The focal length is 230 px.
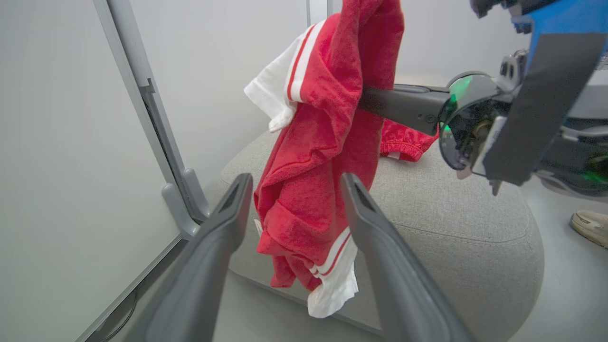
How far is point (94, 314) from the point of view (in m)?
0.466

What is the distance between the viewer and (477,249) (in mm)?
274

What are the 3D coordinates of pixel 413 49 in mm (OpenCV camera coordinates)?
(552, -580, 1153)

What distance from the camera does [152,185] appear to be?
575 mm

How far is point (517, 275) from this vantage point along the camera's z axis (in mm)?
264

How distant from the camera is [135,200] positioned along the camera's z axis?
53.6cm

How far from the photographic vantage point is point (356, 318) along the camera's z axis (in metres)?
0.391

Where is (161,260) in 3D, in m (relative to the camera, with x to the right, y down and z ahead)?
(-0.386, 0.262, 0.624)

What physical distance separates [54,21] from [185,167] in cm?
40.7

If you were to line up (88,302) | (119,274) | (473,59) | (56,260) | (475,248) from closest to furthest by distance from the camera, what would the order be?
1. (475,248)
2. (56,260)
3. (88,302)
4. (119,274)
5. (473,59)

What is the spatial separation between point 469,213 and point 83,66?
2.222 ft

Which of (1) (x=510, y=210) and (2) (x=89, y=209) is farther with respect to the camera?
(2) (x=89, y=209)

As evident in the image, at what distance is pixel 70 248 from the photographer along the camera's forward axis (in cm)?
42.0

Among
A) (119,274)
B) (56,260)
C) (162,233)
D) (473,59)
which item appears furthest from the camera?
(473,59)

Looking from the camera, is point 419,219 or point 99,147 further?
point 99,147

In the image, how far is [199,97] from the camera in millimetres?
681

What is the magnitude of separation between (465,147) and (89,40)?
0.606 meters

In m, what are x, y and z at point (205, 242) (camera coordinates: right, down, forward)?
(-0.031, 0.025, 0.073)

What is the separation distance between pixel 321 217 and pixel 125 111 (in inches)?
21.13

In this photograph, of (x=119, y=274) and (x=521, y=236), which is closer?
(x=521, y=236)

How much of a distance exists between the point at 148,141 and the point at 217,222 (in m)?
0.588

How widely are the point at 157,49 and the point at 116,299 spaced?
0.592 meters

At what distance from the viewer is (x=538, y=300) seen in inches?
19.18
